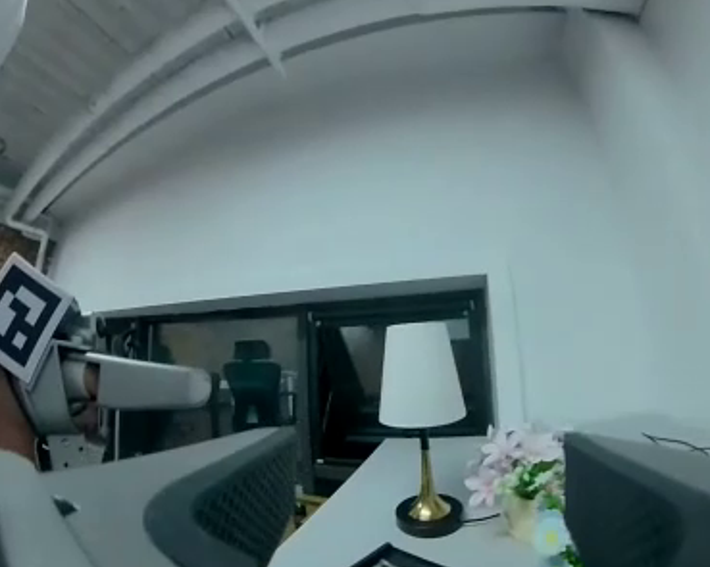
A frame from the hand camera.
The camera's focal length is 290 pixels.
which one is more distant the spot at pixel (247, 310) or the spot at pixel (574, 129)
the spot at pixel (247, 310)
The spot at pixel (326, 104) or the spot at pixel (466, 331): which one is nearer the camera?
the spot at pixel (466, 331)
Give the depth of the spot at pixel (262, 166) relative to the camera.
158 cm
What distance separates the spot at pixel (591, 66) from the camera?
80 cm
The spot at pixel (455, 181): less than 280 cm from camera?
yes
